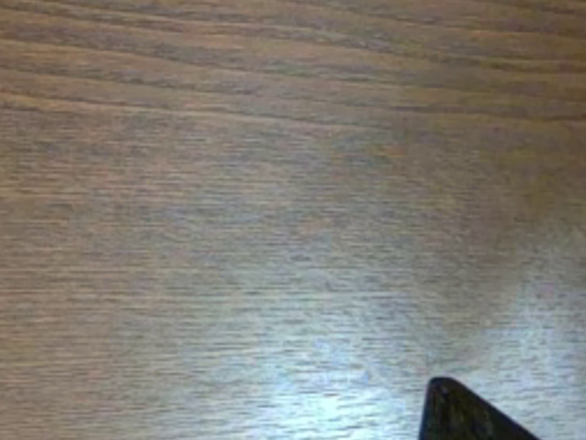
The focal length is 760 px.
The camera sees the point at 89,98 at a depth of 18.5 centimetres.
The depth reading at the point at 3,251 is 19.3 centimetres.
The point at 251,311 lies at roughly 22.9 centimetres from the camera.
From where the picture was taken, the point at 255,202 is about 21.5 centimetres away.
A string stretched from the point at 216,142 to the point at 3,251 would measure 6.4 centimetres.
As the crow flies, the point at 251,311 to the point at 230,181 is 4.3 centimetres.
